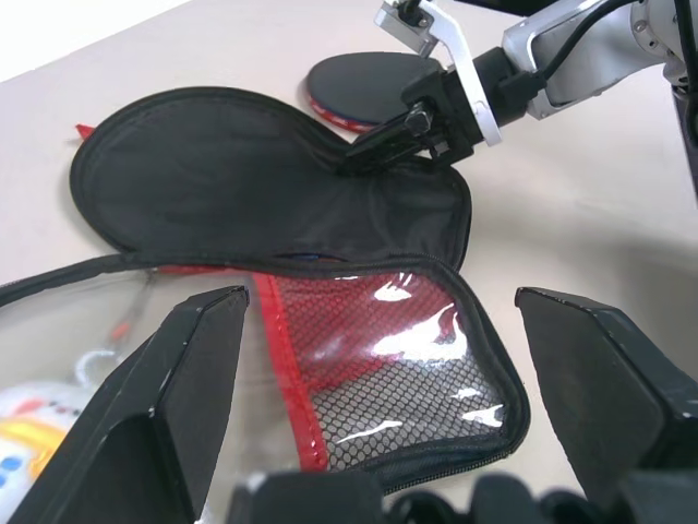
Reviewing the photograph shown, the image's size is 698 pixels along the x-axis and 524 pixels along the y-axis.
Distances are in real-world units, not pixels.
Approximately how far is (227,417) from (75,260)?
219 millimetres

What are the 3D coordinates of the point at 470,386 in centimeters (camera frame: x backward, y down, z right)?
(-20.9, 5.8, 5.9)

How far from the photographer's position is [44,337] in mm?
219

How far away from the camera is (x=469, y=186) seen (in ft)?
1.118

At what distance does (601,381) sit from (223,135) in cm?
31.3

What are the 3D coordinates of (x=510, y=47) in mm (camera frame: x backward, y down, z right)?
(-247, -127, 93)

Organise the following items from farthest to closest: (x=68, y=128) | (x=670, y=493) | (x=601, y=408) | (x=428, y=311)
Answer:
(x=68, y=128) → (x=428, y=311) → (x=601, y=408) → (x=670, y=493)

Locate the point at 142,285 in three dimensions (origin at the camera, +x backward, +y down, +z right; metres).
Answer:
(-0.247, 0.011, -0.119)

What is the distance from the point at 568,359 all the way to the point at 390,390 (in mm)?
131

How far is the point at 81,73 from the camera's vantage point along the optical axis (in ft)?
1.321

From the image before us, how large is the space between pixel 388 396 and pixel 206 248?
13.5 centimetres

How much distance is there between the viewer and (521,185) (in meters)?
0.347

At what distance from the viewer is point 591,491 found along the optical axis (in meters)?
0.073

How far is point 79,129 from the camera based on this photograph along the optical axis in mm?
330

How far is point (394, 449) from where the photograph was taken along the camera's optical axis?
0.607 feet

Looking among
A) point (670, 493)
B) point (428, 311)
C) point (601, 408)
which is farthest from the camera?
point (428, 311)

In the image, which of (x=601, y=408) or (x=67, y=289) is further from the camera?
(x=67, y=289)

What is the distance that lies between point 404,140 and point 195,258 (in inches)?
5.95

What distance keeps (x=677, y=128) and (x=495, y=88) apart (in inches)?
12.17

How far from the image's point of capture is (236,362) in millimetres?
97

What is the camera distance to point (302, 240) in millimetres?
267

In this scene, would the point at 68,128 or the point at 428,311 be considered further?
the point at 68,128

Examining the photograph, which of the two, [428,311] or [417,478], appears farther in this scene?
[428,311]
